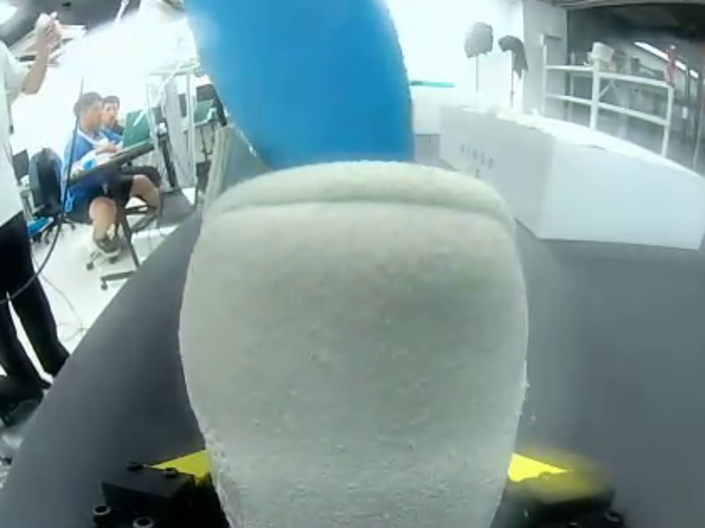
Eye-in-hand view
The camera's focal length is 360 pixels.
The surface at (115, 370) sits 7.0 inches from the camera.
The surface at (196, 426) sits 5.6 inches from the camera.
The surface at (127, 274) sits 73.1 inches from the camera.
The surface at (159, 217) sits 69.3 inches from the camera.
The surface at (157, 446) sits 5.2 inches from the camera.
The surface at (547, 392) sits 5.9 inches from the camera.
